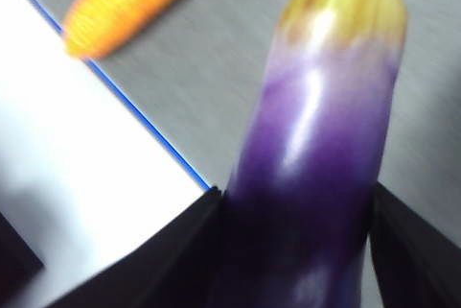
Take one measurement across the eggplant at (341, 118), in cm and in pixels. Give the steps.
Physical span ≈ 3.2 cm
Edge pixels: (258, 104), (387, 126)
Span in pixels = sqrt((387 - 258)^2 + (126 - 104)^2) = 131 px
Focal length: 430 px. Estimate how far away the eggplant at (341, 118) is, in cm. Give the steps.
Depth = focal length * physical span / span in pixels = 430 * 3.2 / 131 = 10.5 cm
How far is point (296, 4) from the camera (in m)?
0.107
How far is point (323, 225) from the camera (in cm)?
9.6
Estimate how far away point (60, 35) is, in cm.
35.9
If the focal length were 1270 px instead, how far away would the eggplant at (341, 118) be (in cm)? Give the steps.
Depth = focal length * physical span / span in pixels = 1270 * 3.2 / 131 = 31.0 cm
